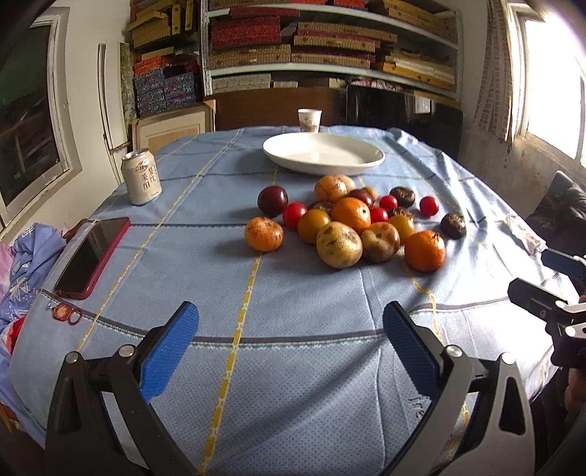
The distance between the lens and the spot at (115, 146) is 1.118 m.
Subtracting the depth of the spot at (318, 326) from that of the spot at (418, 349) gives -0.088 m.
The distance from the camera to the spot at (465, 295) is 0.170 m.
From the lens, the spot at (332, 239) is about 0.199 m away.
